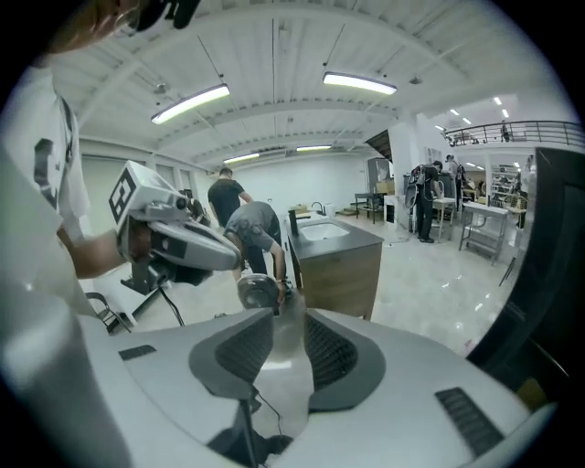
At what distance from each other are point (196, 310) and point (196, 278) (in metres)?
1.721

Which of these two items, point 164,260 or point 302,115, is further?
point 302,115

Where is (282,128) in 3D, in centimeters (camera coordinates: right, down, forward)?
(-18.3, -279.0, 290.5)

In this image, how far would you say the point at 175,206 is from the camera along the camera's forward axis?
15.2 centimetres

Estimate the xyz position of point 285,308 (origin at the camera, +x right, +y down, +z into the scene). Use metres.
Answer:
(-0.044, 0.659, 1.251)

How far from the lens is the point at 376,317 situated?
3.360 ft

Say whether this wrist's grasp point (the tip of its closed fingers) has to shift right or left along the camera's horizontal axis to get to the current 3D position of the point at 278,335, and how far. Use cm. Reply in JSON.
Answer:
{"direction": "left", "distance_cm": 8.8}

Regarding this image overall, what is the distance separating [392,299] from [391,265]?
0.695m

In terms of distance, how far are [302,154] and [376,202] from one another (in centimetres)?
281.0

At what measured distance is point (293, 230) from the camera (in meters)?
1.040

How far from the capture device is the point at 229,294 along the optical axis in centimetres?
157.7

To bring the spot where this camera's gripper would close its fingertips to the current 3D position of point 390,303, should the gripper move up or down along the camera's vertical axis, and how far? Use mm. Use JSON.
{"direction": "down", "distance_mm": 574}

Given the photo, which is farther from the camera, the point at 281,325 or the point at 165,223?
the point at 281,325

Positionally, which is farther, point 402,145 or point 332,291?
point 402,145

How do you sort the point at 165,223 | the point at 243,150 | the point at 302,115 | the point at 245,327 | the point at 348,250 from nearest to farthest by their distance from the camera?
the point at 245,327 < the point at 165,223 < the point at 348,250 < the point at 302,115 < the point at 243,150

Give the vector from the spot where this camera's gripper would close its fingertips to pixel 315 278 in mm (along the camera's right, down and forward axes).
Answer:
(144, 153, 615)

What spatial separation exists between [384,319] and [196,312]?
1.938 metres

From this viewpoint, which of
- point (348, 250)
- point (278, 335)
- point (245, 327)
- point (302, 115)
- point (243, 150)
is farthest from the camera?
point (243, 150)

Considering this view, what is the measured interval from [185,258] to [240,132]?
12.514 feet

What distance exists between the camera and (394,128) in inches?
95.46

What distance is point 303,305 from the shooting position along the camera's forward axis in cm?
126.6

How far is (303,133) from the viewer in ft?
10.867

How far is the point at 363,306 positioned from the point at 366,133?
4714 millimetres

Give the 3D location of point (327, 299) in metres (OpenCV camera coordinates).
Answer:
(0.226, 0.358, 0.782)

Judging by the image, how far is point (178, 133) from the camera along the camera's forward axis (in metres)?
1.941

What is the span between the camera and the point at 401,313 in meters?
0.968

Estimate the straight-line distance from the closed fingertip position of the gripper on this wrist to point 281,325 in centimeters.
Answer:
117.3
